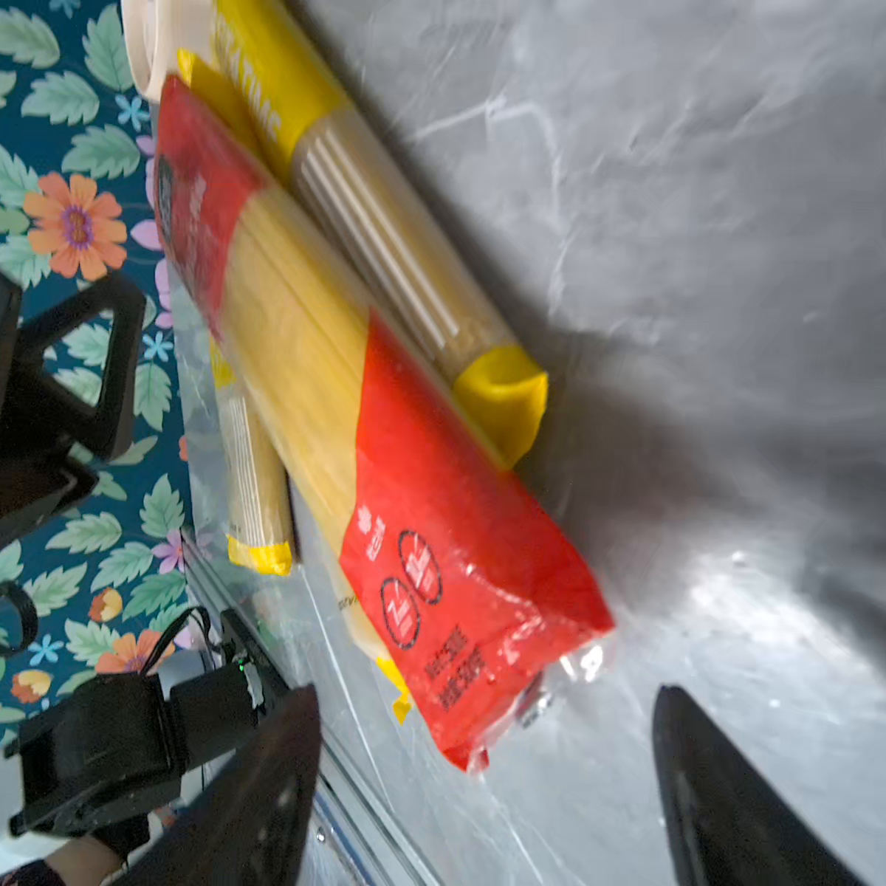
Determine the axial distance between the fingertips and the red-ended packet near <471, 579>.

Estimated 1.1 in.

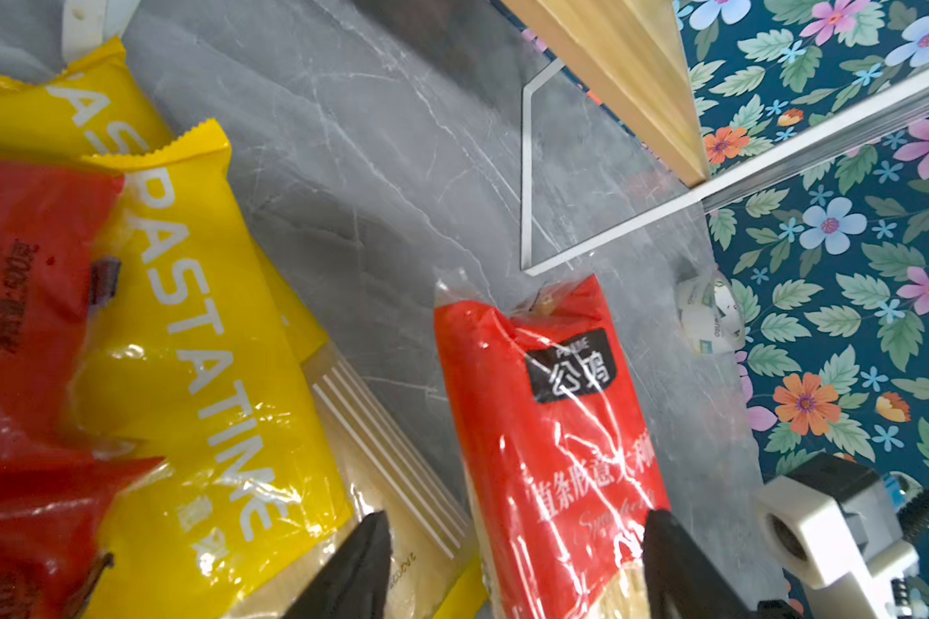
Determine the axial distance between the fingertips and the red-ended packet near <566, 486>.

Estimated 2.2 in.

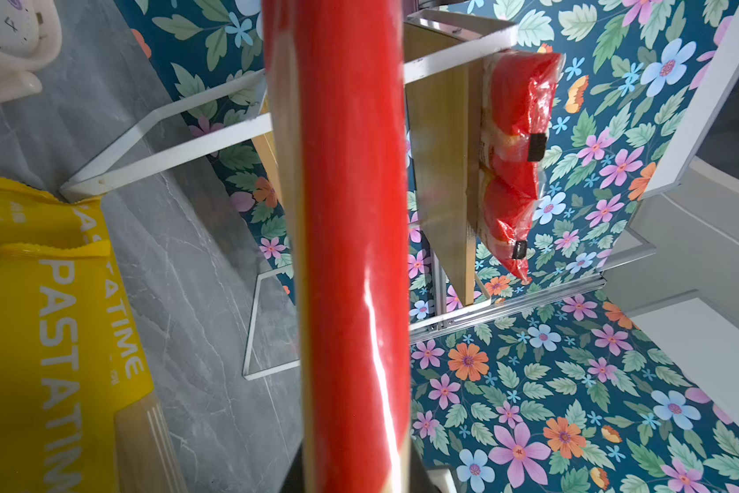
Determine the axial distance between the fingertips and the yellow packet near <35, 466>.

Estimated 1.0 in.

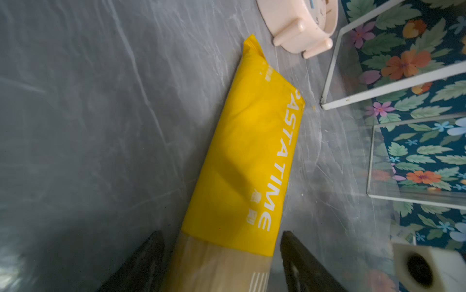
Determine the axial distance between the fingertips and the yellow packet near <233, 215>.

Estimated 0.5 in.

